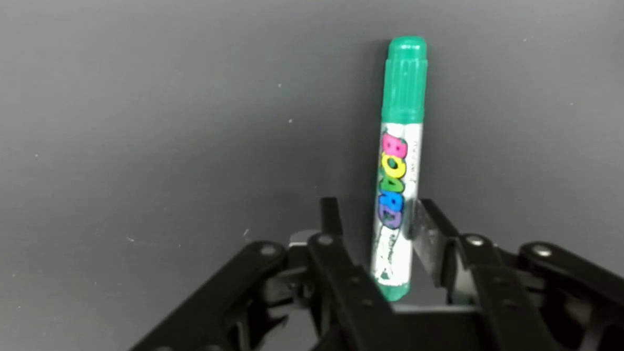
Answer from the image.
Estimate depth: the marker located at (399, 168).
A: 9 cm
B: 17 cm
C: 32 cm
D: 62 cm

B

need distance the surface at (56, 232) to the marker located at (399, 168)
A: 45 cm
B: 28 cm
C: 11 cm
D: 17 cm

D

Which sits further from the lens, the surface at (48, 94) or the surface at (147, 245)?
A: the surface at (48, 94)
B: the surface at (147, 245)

B

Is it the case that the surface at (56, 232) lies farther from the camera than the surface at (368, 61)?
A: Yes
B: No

A

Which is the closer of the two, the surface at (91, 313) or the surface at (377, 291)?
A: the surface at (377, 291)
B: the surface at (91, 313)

A

